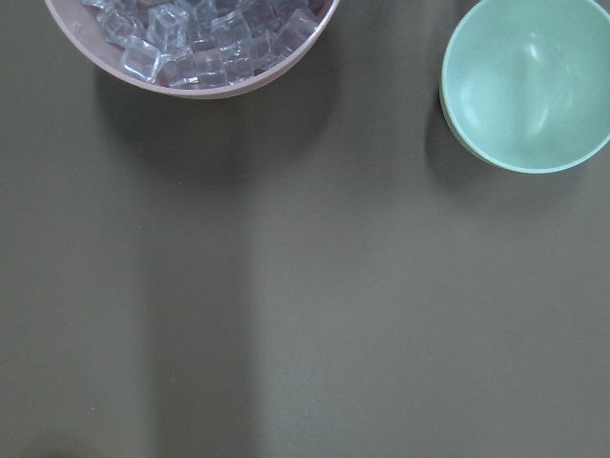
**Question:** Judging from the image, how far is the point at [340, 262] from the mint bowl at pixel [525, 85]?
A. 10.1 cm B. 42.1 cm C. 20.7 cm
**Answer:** C. 20.7 cm

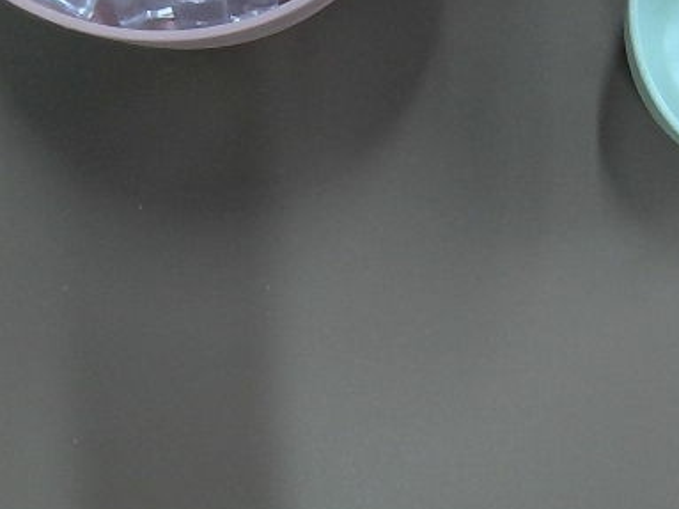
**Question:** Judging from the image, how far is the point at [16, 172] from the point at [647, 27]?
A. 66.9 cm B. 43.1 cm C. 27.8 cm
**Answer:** C. 27.8 cm

